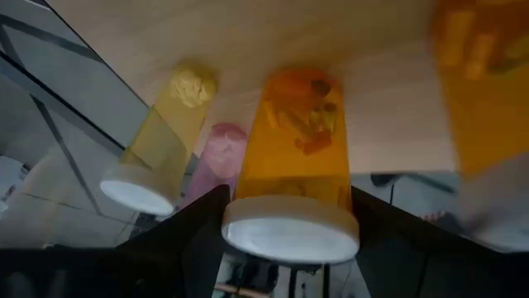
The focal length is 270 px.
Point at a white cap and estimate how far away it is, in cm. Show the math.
Pixel: (291, 228)
Edge pixels: (223, 223), (358, 234)
Apparent size = sqrt((358 - 223)**2 + (234 - 223)**2) = 135 px
Actual size ~ 4.0 cm
Depth = focal length * actual size / apparent size = 270 * 4.0 / 135 = 8.0 cm
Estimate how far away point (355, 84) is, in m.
0.108
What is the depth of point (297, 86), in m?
0.104
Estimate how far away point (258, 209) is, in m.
0.078
